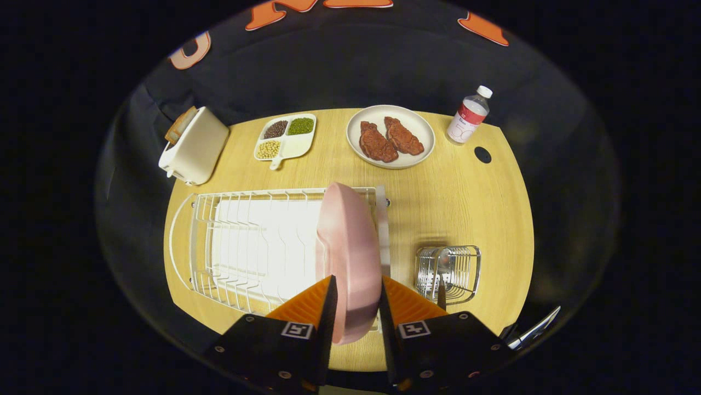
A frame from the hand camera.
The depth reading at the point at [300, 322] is 7.4 centimeters.
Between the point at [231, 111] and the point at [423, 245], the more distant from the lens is the point at [231, 111].
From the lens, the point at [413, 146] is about 34.1 centimeters away.
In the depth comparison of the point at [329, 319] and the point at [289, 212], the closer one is the point at [329, 319].
